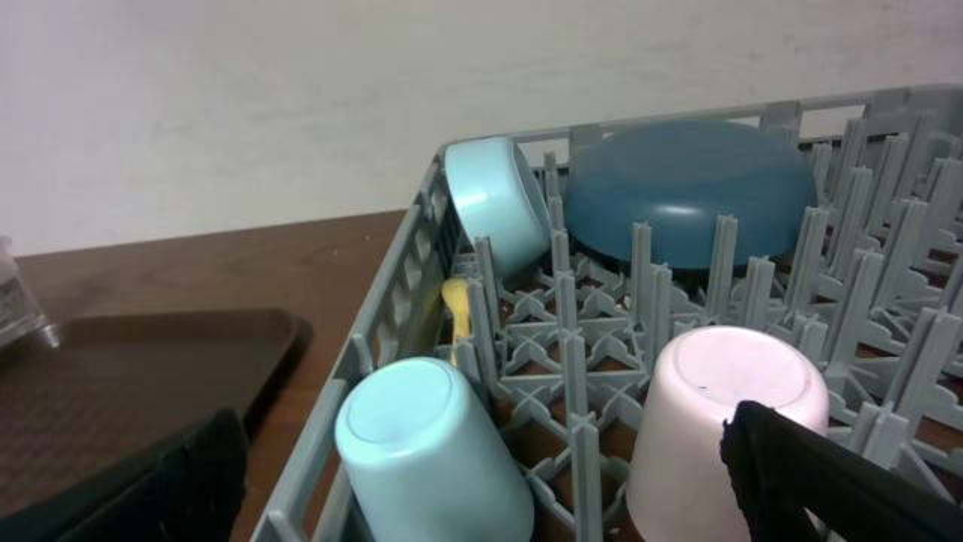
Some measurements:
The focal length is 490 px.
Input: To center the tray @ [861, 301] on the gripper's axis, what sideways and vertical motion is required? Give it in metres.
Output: To line the gripper up with the tray @ [861, 301] in its own frame, it should move 0.211 m right and 0.056 m down.
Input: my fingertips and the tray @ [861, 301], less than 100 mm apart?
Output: no
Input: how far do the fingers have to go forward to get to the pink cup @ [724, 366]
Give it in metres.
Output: 0.076 m or so.
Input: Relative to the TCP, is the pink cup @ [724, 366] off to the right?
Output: yes
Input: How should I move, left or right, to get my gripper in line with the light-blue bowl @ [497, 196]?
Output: Right for the light-blue bowl @ [497, 196].
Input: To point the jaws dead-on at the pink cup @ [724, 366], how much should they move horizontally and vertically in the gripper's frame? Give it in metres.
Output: The sideways and vertical offset from the gripper's axis to the pink cup @ [724, 366] is 0.090 m right and 0.035 m down.
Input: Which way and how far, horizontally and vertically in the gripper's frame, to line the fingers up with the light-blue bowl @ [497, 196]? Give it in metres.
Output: The gripper should go 0.013 m right and 0.027 m down.
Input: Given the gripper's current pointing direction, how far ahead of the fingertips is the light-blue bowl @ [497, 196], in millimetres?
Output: Around 269 mm forward.
